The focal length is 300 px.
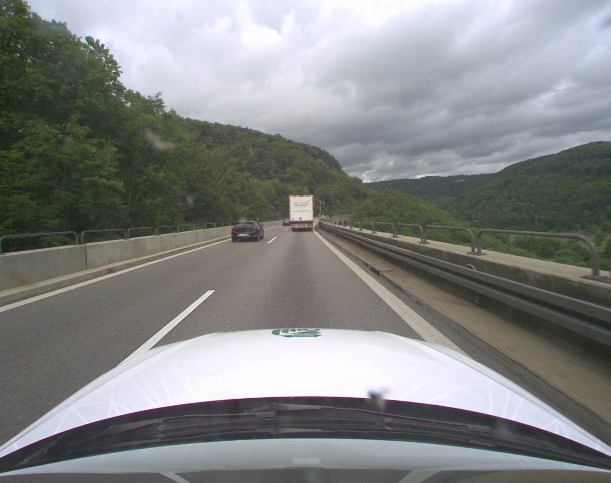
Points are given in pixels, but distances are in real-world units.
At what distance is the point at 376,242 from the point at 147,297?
21.7 ft

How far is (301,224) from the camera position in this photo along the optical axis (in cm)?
3173

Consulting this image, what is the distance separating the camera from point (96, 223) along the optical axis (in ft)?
67.3

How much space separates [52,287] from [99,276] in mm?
1384

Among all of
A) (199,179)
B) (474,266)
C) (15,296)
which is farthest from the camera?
(199,179)

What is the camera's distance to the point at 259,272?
26.8ft

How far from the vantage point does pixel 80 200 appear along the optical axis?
18.4 metres

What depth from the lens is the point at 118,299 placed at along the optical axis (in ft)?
18.7

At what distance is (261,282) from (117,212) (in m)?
20.7

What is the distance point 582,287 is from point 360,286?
12.8 ft

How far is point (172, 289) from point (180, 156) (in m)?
23.5

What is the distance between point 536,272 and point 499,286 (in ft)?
1.72

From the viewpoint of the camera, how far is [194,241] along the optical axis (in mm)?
17349

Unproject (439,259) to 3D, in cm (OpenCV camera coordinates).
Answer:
(234, 29, 538)

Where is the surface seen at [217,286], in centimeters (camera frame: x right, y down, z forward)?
(-197, 98, 662)

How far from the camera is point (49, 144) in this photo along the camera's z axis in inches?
657

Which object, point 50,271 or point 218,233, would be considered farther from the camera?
point 218,233

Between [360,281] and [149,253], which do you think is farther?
[149,253]

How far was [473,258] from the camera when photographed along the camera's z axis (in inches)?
184

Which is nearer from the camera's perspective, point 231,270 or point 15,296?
point 15,296

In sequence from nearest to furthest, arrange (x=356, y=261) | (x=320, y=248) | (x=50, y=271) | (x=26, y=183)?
(x=50, y=271), (x=356, y=261), (x=320, y=248), (x=26, y=183)

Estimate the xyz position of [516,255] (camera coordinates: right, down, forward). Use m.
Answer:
(2.96, 0.18, 4.37)

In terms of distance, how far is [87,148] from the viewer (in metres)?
17.1
